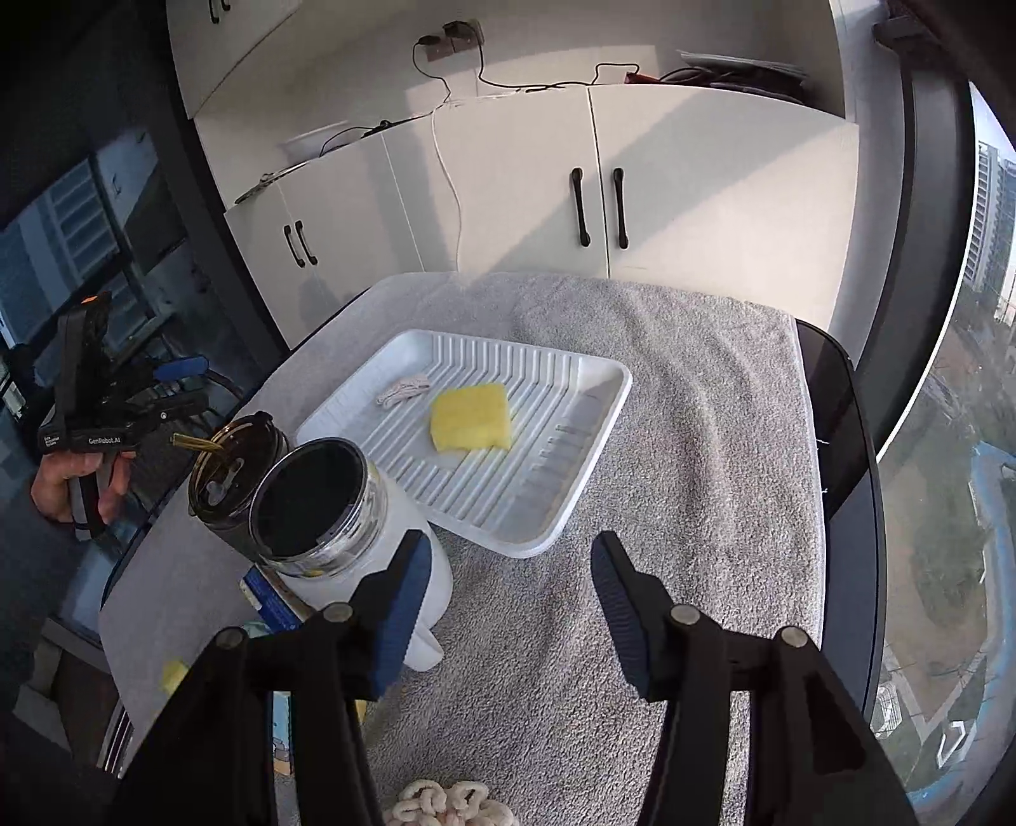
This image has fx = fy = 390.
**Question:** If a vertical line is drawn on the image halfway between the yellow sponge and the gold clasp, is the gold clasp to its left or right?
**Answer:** left

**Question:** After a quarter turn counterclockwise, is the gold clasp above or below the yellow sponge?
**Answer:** below

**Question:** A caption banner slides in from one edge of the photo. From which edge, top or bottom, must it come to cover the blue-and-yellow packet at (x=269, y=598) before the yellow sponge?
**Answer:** bottom

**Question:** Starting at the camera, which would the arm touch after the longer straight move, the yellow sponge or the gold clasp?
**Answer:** the yellow sponge

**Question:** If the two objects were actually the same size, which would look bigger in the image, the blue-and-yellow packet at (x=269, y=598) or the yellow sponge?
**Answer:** the blue-and-yellow packet

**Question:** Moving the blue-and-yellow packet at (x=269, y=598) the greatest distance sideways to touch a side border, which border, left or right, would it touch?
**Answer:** right

